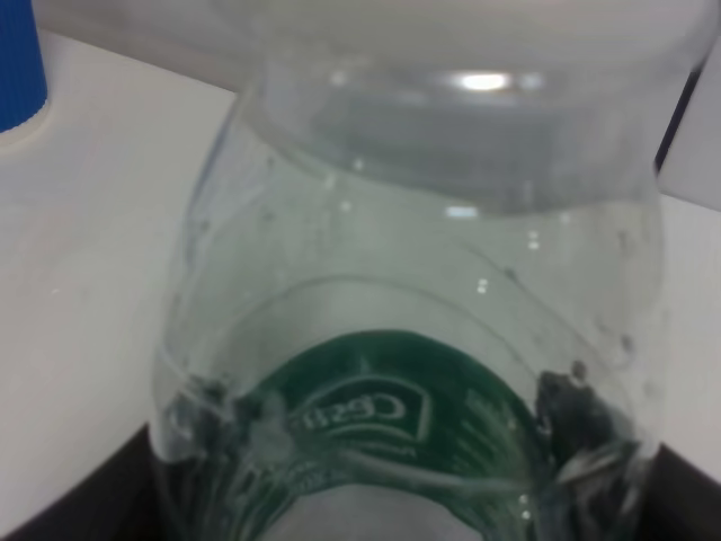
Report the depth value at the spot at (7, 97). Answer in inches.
Looks like 11.1 inches.
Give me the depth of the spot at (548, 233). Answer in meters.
Estimated at 0.295 meters.
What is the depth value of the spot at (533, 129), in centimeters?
Close to 30.9 centimeters.
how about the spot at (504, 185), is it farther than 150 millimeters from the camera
Yes
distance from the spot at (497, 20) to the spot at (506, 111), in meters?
I get 0.042 meters.
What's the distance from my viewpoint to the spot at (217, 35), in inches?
Close to 13.5 inches.
